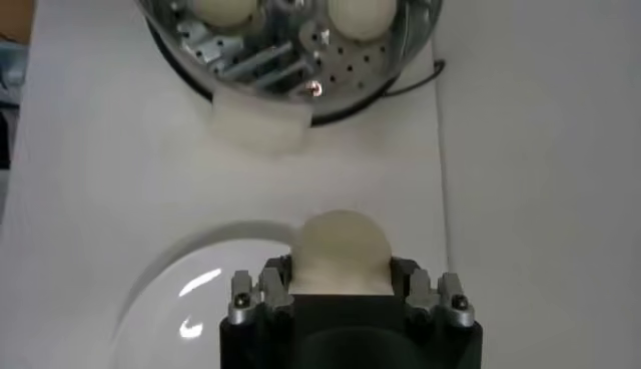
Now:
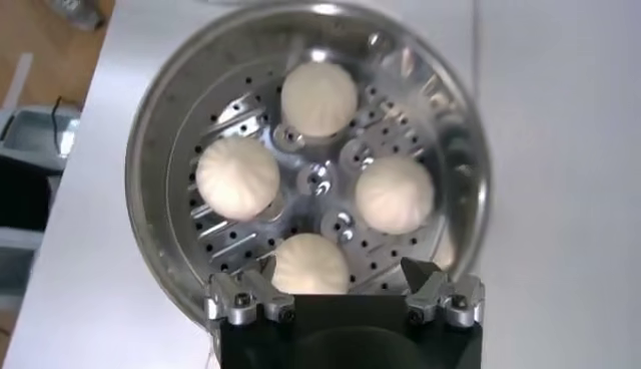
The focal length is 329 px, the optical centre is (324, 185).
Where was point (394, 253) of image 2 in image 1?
[366, 58]
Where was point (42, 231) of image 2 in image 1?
[4, 172]
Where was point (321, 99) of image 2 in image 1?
out of view
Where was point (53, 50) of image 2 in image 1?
out of view
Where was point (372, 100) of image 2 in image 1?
out of view
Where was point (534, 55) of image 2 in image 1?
out of view
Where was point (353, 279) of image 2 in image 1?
[333, 80]
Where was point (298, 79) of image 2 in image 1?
out of view
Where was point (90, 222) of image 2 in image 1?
[69, 88]
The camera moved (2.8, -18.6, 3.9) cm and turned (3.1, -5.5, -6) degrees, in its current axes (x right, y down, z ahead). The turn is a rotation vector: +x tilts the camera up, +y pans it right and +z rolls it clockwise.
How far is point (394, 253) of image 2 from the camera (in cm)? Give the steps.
Match in image 1: (366, 58)
Lens distortion: small
Without the rotation = (366, 58) rotated by (-3.1, 5.5, 6) degrees = (410, 83)
Parallax in y = 83 - 253 = -170 px
Pixels from centre = 83 - 185 = -102 px
Depth = (focal length * move down - pixels from centre * move ahead) / parallax = (329 * (-18.6) - (-102) * 3.9) / (-170) = (-6119.4 - (-397.8)) / (-170) = -5721.6 / (-170) = 33.7 cm
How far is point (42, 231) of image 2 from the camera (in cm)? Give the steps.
Match in image 1: (4, 172)
Lens distortion: small
Without the rotation = (4, 172) rotated by (-3.1, 5.5, 6) degrees = (63, 161)
Parallax in y = 161 - 231 = -70 px
Pixels from centre = 161 - 185 = -24 px
Depth = (focal length * move down - pixels from centre * move ahead) / parallax = (329 * (-18.6) - (-24) * 3.9) / (-70) = (-6119.4 - (-93.6)) / (-70) = -6025.8 / (-70) = 86.1 cm
